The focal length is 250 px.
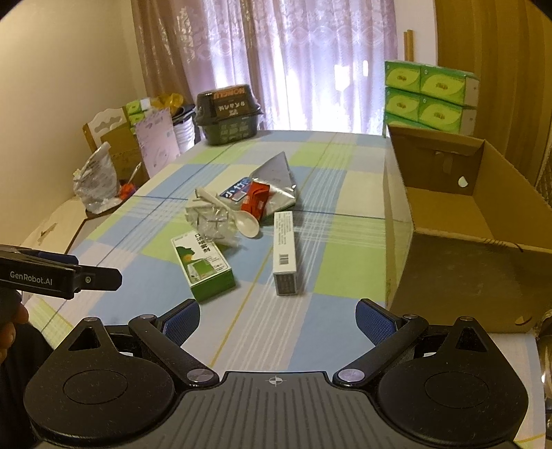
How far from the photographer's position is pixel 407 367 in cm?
5.6

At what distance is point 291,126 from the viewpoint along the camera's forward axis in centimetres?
163.0

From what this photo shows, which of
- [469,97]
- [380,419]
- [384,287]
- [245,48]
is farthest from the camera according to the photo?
[245,48]

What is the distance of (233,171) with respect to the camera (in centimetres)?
60.4

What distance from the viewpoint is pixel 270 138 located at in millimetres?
757

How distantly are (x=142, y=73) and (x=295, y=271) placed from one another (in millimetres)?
2153

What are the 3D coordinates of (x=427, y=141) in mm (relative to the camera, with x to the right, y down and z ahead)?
(284, -181, 396)

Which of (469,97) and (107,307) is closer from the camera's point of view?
(107,307)

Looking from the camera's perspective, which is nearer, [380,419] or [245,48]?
[380,419]

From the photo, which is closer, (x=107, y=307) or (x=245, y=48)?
(x=107, y=307)

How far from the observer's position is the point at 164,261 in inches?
14.90

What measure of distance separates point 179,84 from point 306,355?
1978 mm

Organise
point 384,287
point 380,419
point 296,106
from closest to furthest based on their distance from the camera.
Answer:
point 380,419
point 384,287
point 296,106

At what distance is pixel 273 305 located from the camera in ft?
0.978

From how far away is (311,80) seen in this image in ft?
4.585

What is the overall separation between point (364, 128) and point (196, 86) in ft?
3.909

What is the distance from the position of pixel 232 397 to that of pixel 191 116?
6.063ft

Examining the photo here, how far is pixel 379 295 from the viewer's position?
0.948 ft

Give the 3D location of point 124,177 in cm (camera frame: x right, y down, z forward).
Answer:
(-81.3, -33.2, 120.8)

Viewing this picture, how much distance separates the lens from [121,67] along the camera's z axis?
57.36 inches

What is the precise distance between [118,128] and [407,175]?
54.14 inches

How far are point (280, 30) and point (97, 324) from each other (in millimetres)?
1719

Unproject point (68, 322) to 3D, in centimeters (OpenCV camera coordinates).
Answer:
(-31.1, 12.6, 28.3)
